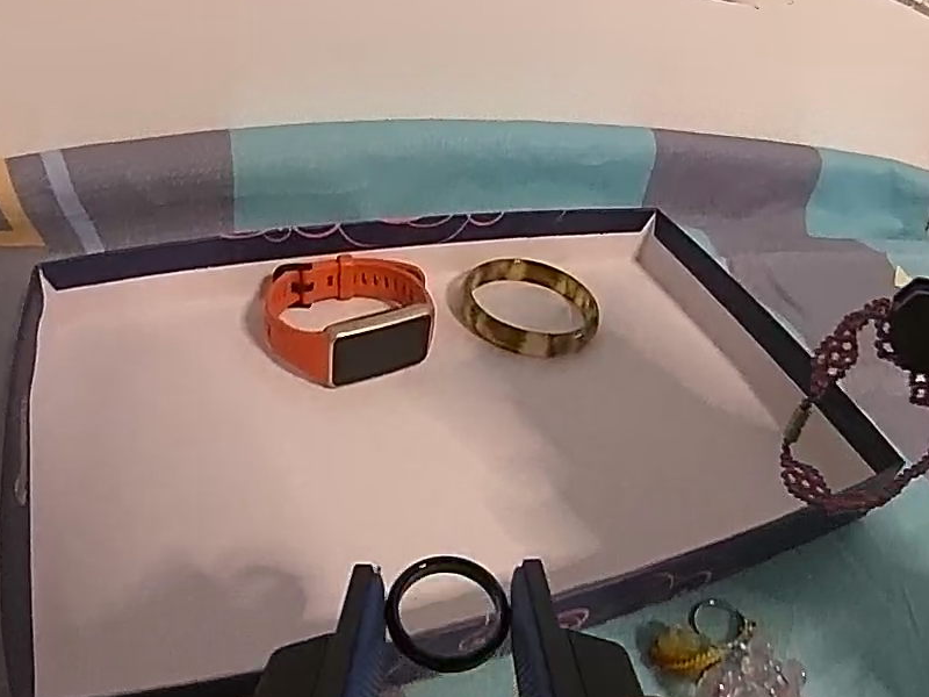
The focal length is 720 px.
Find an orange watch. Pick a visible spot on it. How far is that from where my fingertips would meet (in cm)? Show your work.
Where the fingertips would meet: at (442, 589), depth ~ 13.1 cm
Orange watch: at (383, 342), depth ~ 25.9 cm
Forward = object depth - fingertip depth = 25.9 - 13.1 = 12.8 cm
Right of the fingertips ~ -2.1 cm
Down from the fingertips ~ -5.7 cm
Distance = sqrt(forward**2 + right**2 + down**2) = sqrt(12.8**2 + (-2.1)**2 + (-5.7)**2) = 14.2 cm
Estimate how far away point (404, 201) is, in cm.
36.9
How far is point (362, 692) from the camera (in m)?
0.091
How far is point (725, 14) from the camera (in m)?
0.384
